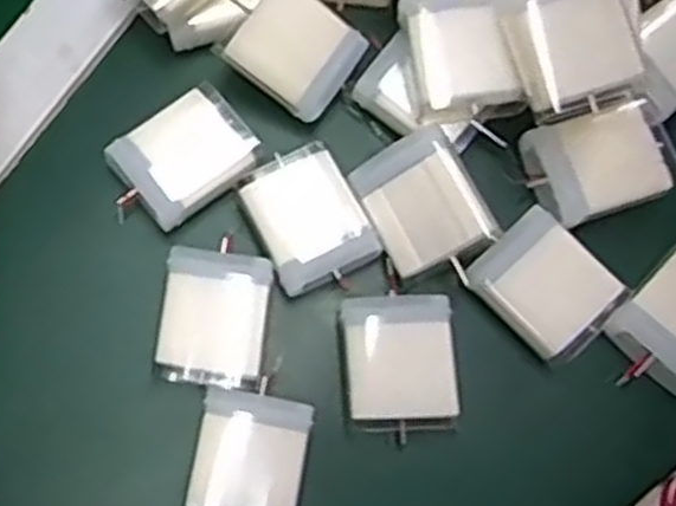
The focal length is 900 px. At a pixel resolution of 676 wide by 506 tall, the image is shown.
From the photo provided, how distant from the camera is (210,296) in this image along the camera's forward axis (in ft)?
1.125

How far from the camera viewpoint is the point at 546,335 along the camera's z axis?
1.159 feet

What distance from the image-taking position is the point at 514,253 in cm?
35.9

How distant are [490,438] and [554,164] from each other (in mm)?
111

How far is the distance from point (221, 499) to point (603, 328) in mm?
163

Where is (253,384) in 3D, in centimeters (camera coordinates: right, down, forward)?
(-3.2, 5.1, 34.1)

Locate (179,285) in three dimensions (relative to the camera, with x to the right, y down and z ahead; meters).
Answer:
(-0.061, 0.013, 0.342)

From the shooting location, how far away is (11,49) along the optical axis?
37.8 cm

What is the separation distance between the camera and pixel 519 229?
36.5 centimetres

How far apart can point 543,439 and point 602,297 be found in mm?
59

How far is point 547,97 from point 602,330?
0.309 feet

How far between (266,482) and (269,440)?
15 millimetres

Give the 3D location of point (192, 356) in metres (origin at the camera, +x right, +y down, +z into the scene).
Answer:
(-0.056, 0.040, 0.339)

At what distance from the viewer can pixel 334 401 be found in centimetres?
35.9

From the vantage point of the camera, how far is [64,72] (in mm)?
379

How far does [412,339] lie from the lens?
0.347 metres

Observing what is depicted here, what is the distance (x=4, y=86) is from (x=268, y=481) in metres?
0.202

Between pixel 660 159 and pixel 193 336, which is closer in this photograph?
pixel 193 336

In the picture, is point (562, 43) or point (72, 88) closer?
point (562, 43)

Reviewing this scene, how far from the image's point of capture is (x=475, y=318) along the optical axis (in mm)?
367
